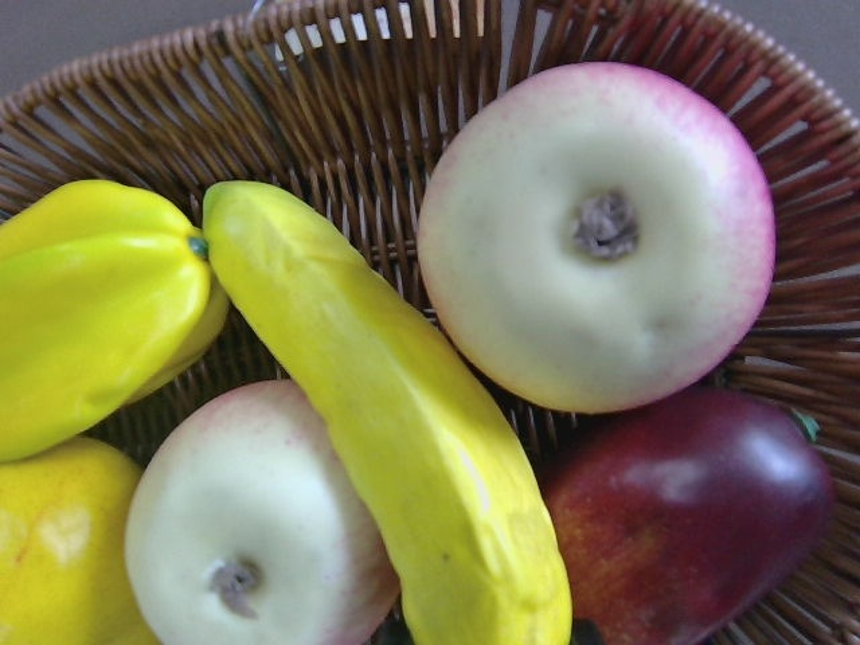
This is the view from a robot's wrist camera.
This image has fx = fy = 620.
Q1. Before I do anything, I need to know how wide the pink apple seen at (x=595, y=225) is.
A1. 7.6 cm.

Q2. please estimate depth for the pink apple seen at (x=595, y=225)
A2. 12.3 cm.

